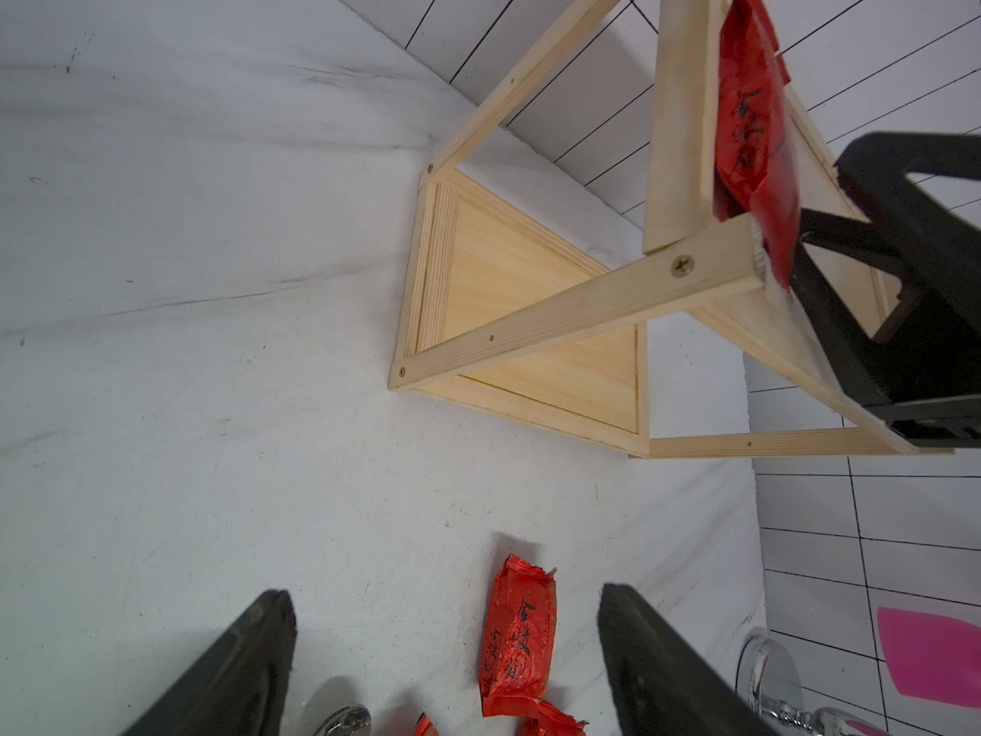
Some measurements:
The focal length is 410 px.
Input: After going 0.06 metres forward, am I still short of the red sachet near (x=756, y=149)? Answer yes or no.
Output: Yes.
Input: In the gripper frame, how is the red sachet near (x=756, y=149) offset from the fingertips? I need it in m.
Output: Right: 0.102 metres, up: 0.087 metres, forward: 0.085 metres.
